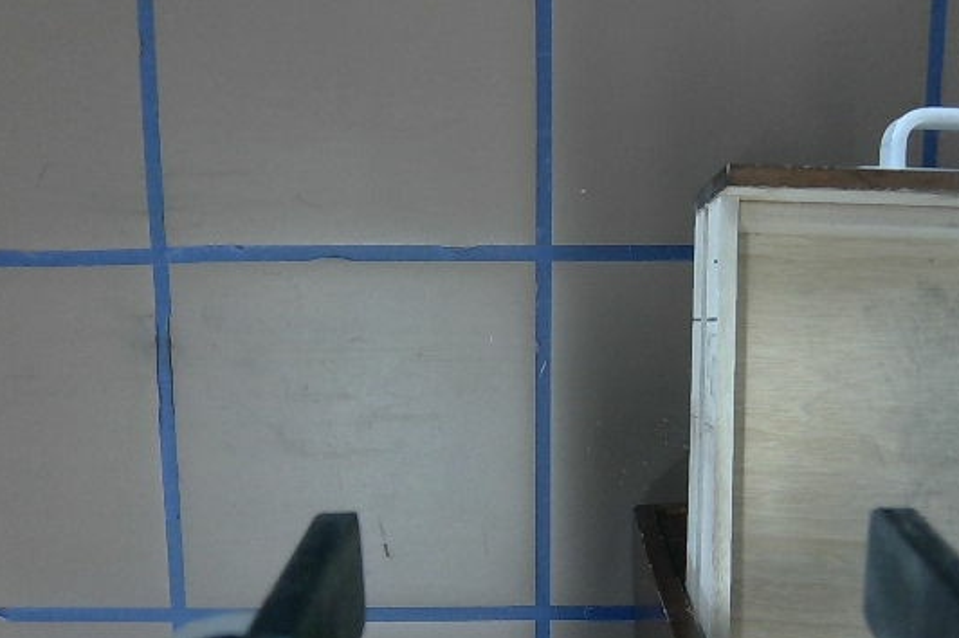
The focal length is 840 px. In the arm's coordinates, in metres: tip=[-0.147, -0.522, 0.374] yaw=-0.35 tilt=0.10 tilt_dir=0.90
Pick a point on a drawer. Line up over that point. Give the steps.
Drawer: at (900, 428)
Spot straight below the gripper: (567, 311)
Gap right in the image ≈ 0.163 m
Gap up in the image ≈ -0.049 m
Image right, in the arm's axes = (cos(yaw), sin(yaw)) = (cos(-0.35), sin(-0.35)) = (0.939, -0.343)
Image up, in the arm's axes = (-sin(yaw), cos(yaw)) = (0.343, 0.939)
Move = gap right × image right + gap up × image up = 0.163 × (0.939, -0.343) + (-0.049) × (0.343, 0.939) = (0.136, -0.102) m
Goal = tip + move = (-0.147, -0.522) + (0.136, -0.102) = (-0.011, -0.624) m
Length of the move = √(0.136² + (-0.102)²) = 0.170 m
Lined up to begin with (within 0.02 m)? 0.170 ≥ 0.02, so no
